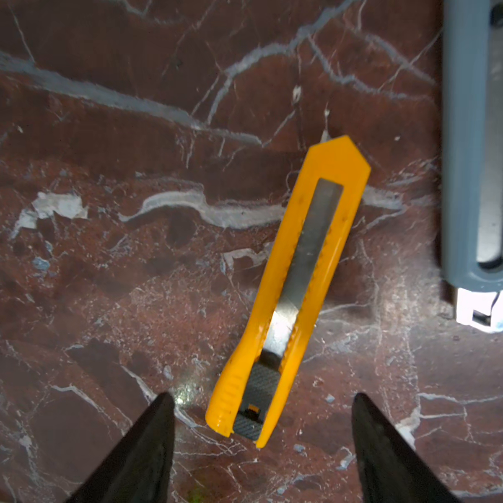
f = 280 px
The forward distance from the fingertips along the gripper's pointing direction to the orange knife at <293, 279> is 37mm.
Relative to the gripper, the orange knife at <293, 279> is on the right.
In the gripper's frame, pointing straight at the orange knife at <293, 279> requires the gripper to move up.
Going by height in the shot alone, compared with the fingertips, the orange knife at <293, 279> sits higher.
